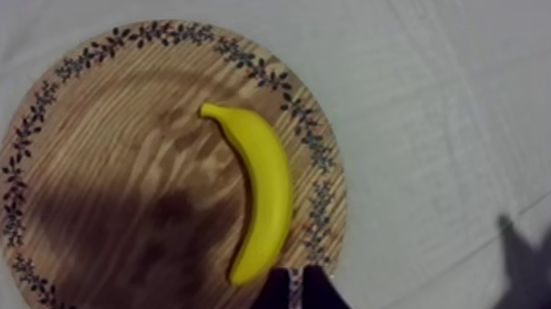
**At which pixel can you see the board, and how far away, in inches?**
(98, 208), 12.7 inches

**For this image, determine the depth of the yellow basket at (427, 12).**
The camera can't see the yellow basket from here.

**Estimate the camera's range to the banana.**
About 13.0 inches from the camera.

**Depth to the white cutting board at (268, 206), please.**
There isn't a white cutting board in this view.

